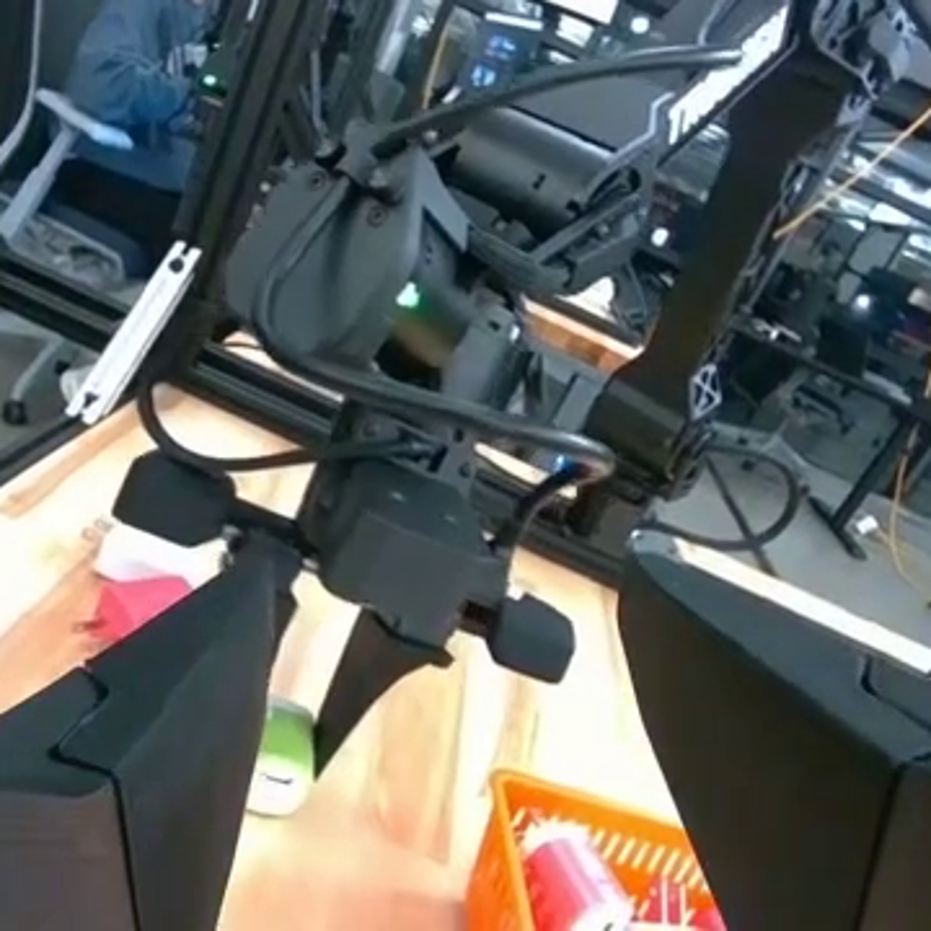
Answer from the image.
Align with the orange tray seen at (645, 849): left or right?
For the orange tray, it's right.
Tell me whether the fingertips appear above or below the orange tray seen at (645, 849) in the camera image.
In the camera image, the fingertips are above the orange tray seen at (645, 849).
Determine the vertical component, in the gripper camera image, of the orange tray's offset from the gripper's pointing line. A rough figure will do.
Around 8 inches down, I think.
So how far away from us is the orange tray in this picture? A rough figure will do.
It's roughly 14 inches from the lens.
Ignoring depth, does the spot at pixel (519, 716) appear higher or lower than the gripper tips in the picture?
In the picture, the spot at pixel (519, 716) appears lower than the gripper tips.
